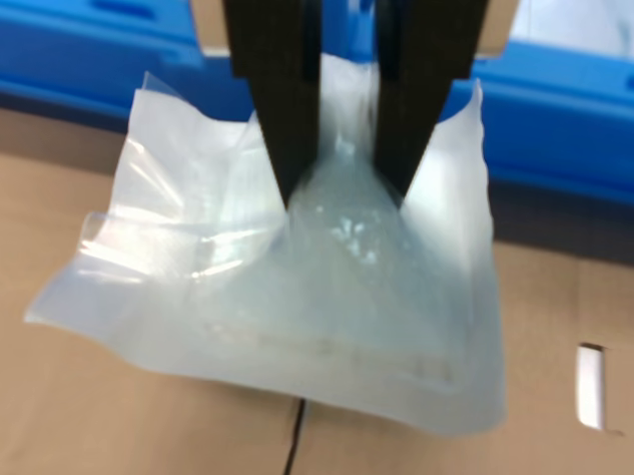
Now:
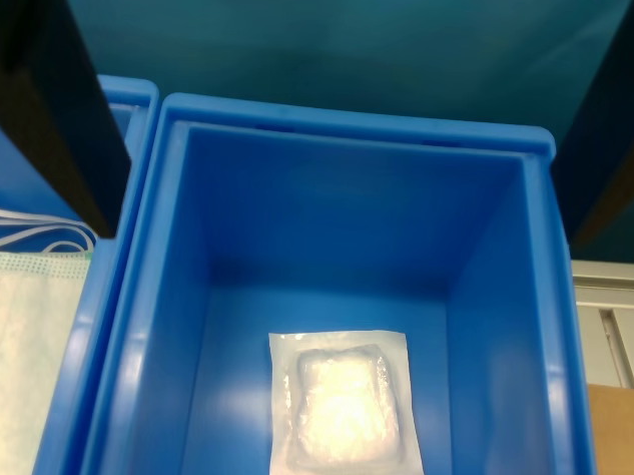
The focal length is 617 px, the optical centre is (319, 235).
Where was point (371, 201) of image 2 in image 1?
out of view
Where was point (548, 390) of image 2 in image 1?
out of view
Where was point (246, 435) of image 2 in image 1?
out of view
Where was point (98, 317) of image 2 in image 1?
out of view
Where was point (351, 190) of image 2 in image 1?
out of view
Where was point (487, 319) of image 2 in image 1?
out of view
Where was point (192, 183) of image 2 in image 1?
out of view
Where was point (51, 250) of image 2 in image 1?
out of view
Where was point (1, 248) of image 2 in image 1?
out of view
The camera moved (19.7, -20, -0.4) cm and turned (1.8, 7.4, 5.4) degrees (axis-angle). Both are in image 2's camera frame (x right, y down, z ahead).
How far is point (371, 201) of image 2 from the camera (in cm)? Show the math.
Match in image 1: out of view, so can't triangulate
Depth by eye ≈ 27.3 cm
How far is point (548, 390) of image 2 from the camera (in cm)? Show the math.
Match in image 1: out of view, so can't triangulate
Depth by eye ≈ 20.0 cm
